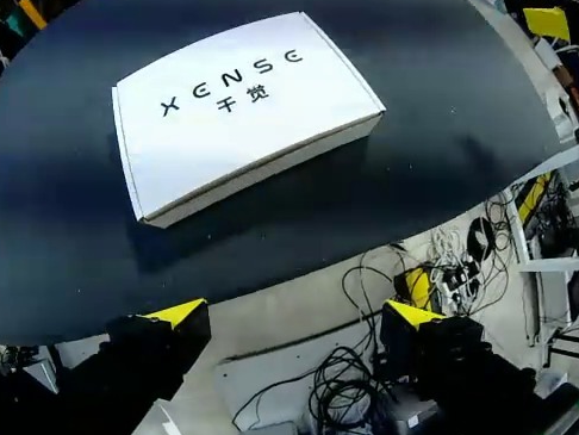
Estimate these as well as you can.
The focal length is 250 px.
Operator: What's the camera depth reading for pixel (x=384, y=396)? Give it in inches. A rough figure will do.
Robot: 28
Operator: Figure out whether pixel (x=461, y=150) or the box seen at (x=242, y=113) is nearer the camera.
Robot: box seen at (x=242, y=113)
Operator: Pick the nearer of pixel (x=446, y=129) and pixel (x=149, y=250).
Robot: pixel (x=149, y=250)
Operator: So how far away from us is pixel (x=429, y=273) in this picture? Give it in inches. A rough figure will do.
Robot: 37
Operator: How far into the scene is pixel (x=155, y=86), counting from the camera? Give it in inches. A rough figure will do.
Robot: 7
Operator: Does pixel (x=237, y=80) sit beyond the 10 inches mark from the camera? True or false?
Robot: false
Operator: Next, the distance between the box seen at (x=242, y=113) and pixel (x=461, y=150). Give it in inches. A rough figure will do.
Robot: 9
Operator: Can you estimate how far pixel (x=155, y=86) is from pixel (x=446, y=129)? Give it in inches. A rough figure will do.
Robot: 11
